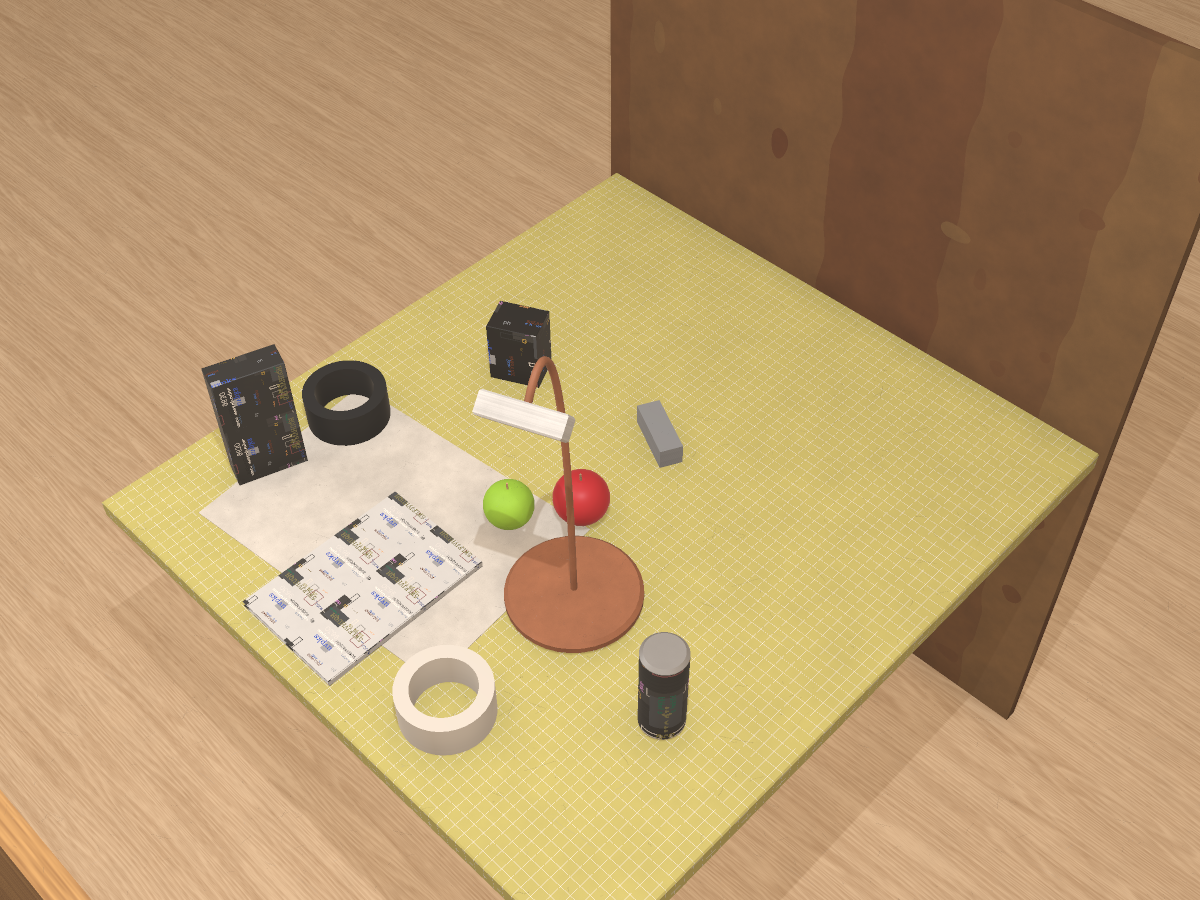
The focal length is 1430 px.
The nearer to the camera, of the point at <201, 758> and the point at <344, 549>, is the point at <344, 549>.
The segment joining the book near <362, 587> and the box near <255, 413> has a length of 0.25 metres.
Along the optical axis, the point at <811, 892> is offset behind the book near <362, 587> by 0.41 metres.
From where the picture was taken, the box near <255, 413> is about 1.73 metres away.
Of the point at <363, 649> and the point at <548, 341>, the one farther from the camera is the point at <548, 341>.
